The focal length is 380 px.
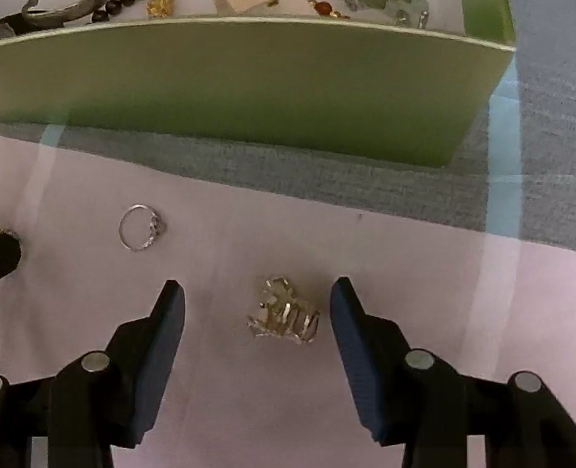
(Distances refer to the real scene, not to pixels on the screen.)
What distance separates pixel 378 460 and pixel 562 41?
203 mm

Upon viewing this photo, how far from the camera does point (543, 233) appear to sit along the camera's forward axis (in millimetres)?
123

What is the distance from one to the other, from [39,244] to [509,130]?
21.4cm

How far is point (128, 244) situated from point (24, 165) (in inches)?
3.34

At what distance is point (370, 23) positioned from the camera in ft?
0.229

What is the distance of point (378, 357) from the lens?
3.35 inches

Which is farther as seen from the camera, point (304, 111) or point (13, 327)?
point (13, 327)

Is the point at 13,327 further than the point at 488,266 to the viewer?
Yes

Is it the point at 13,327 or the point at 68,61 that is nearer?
the point at 68,61

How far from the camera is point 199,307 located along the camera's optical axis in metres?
0.136

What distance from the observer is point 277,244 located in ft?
0.449

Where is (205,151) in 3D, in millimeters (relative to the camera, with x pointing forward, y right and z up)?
(148, -33, 33)

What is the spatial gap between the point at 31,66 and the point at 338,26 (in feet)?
0.355

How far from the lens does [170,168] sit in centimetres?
14.9

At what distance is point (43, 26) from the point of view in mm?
161

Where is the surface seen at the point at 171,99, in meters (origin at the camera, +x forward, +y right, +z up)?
(0.119, -0.039, 0.045)

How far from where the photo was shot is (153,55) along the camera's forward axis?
0.301 feet
